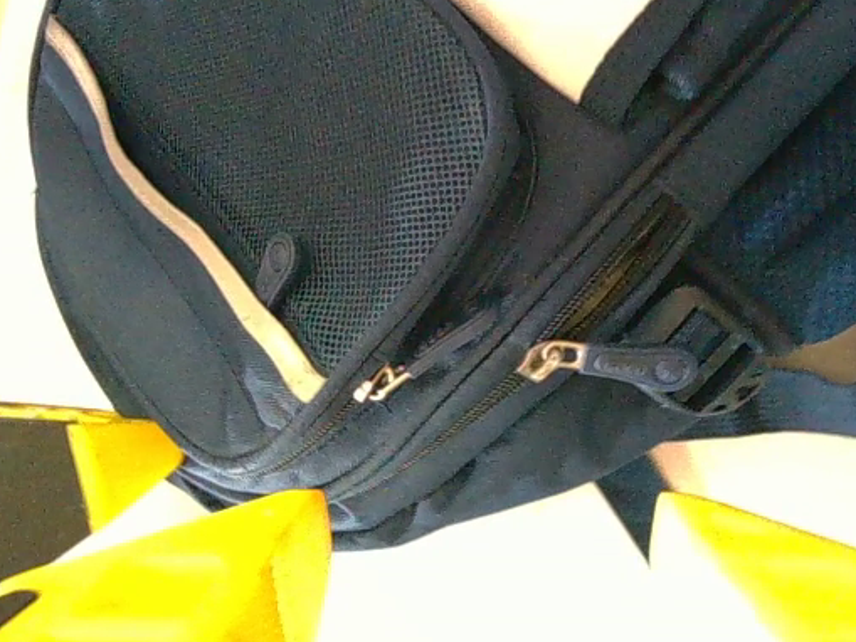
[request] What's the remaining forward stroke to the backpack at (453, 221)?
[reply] Something like 8.9 cm.
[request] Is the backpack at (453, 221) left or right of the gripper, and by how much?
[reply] I'd say 1.0 cm left.
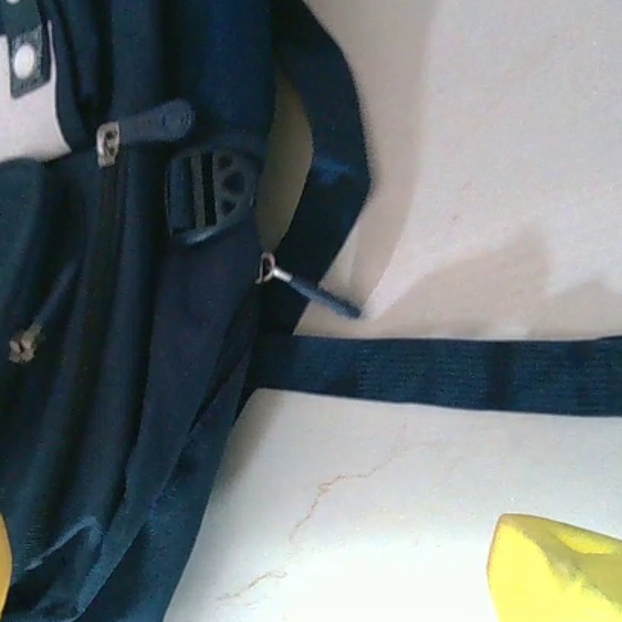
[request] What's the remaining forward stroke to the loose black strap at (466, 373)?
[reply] Something like 11.1 cm.
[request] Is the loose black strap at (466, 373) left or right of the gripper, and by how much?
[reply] I'd say 7.6 cm right.
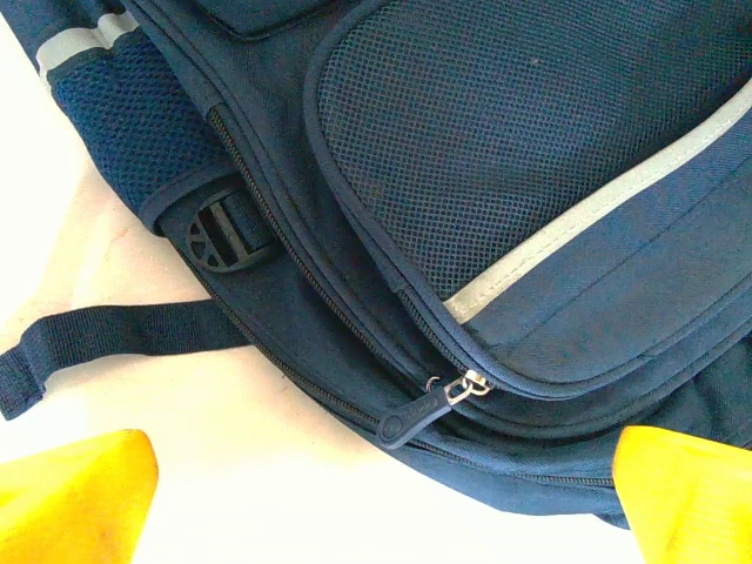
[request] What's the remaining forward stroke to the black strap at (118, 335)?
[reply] Something like 9.9 cm.
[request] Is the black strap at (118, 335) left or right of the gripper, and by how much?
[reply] I'd say 11.6 cm left.
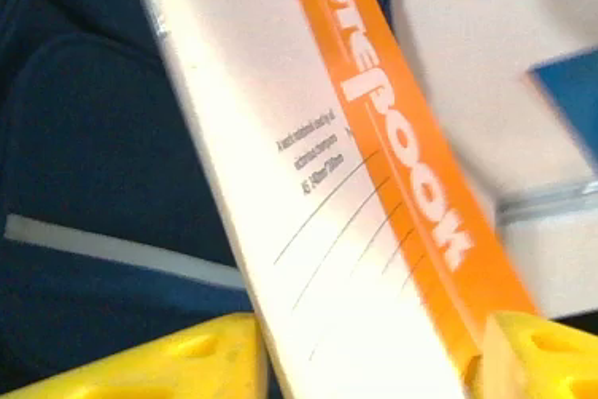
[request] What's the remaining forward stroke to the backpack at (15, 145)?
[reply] Something like 14.8 cm.
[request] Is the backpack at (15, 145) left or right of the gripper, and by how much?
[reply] I'd say 14.4 cm left.
